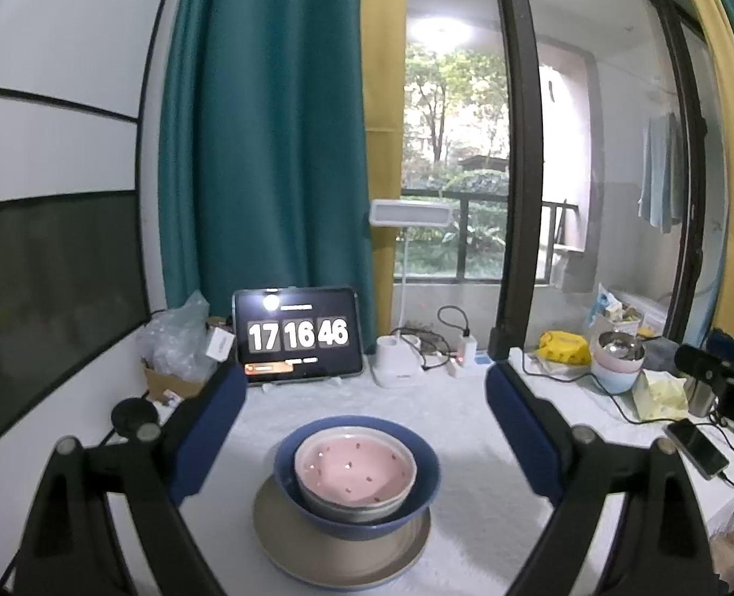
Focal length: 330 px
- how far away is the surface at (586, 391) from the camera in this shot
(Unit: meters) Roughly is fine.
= 0.56
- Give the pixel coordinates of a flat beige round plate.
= (291, 537)
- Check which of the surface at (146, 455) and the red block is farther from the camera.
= Can't see any red block.
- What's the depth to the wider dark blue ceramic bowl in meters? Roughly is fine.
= 0.28
